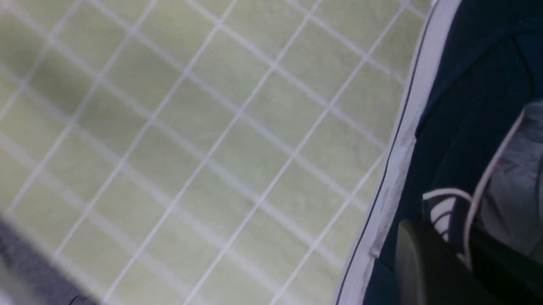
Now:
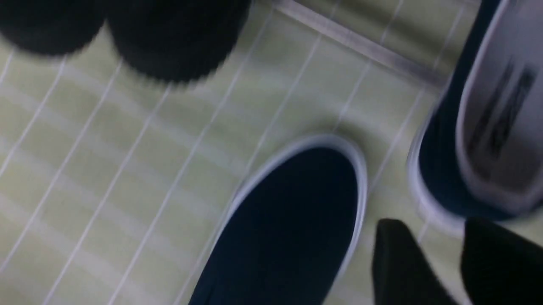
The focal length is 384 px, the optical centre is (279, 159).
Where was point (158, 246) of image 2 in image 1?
[297, 59]
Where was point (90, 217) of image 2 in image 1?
[217, 15]
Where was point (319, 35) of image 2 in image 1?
out of view
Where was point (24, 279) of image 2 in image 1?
[132, 79]
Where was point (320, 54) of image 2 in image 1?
out of view
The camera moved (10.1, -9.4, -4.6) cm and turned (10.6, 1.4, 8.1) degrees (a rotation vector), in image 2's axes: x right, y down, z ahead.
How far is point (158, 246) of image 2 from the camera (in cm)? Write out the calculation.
Same point in image 1: (297, 59)
Lens distortion: small
Corrected for the turn = (297, 59) rotated by (-10.6, -1.4, -8.1) degrees = (278, 131)
Disparity in x = 278 − 158 = 120 px
Pixels from centre = 278 − 279 = -1 px
Depth = (focal length × move right − pixels from centre × move ahead) ÷ disparity = (384 × 10.1 − (-1) × (-4.6)) ÷ 120 = (3878.4 − 4.6) ÷ 120 = 3873.8 ÷ 120 = 32.3 cm
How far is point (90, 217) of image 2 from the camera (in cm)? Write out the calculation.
Same point in image 1: (217, 15)
Lens distortion: small
Corrected for the turn = (217, 15) rotated by (-10.6, -1.4, -8.1) degrees = (197, 101)
Disparity in y = 101 − 217 = -116 px
Pixels from centre = 101 − 159 = -58 px
Depth = (focal length × move down − pixels from centre × move ahead) ÷ disparity = (384 × (-9.4) − (-58) × (-4.6)) ÷ (-116) = (-3609.6 − 266.8) ÷ (-116) = -3876.4 ÷ (-116) = 33.4 cm
